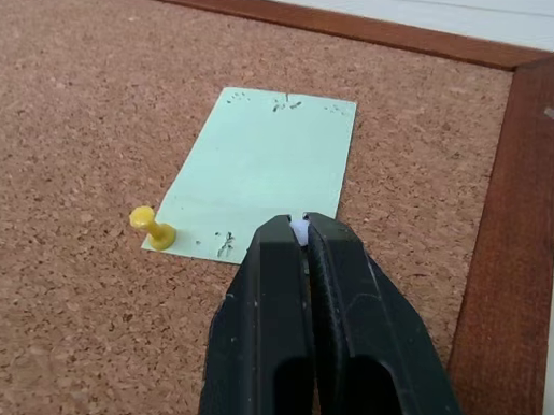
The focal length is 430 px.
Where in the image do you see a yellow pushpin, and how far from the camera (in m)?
(148, 228), 0.106 m

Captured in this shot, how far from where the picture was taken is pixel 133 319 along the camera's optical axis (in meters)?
0.10

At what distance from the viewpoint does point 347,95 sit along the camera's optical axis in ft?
0.51

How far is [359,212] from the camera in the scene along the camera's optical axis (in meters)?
0.12

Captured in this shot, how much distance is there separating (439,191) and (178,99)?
0.10m

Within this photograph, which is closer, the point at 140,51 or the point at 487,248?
the point at 487,248

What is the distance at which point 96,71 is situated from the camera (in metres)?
0.17

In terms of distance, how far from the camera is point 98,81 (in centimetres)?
16.4

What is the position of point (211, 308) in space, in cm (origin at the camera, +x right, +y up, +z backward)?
(-1.6, -2.4, -10.2)

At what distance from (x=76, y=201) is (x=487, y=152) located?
128 millimetres

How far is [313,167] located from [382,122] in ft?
0.11

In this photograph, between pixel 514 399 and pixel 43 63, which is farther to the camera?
pixel 43 63

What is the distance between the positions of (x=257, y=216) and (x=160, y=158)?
4.0 cm

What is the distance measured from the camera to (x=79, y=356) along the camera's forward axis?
94 millimetres

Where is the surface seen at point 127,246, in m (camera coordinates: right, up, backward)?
(-0.040, -0.011, -0.113)

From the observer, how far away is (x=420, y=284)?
0.348 ft

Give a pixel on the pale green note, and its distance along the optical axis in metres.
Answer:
[261,163], 0.133 metres

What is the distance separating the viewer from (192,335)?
0.319ft
